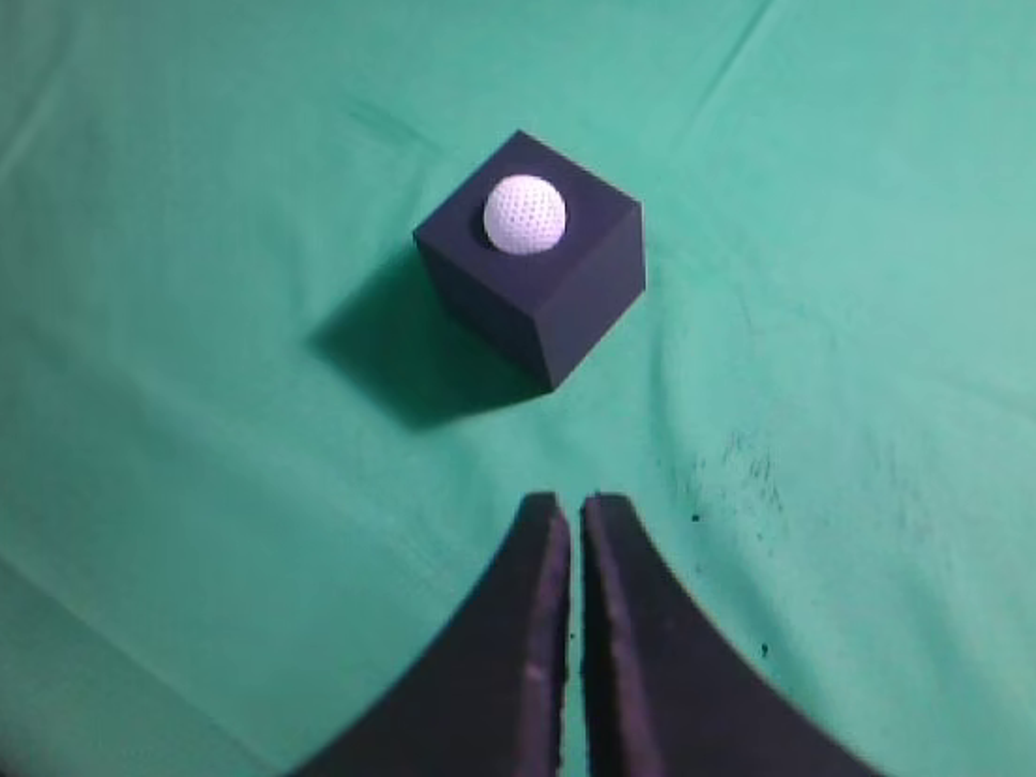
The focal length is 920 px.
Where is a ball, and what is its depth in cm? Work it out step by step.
Pixel: (528, 214)
Opposite edges: (483, 215), (565, 215)
Span in the image = 565 - 483 = 82 px
Real span ≈ 4.0 cm
Depth = focal length · real span / span in the image = 920 · 4.0 / 82 = 44.9 cm
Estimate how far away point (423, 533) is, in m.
0.459
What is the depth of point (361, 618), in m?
0.440
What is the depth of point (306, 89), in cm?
63.3
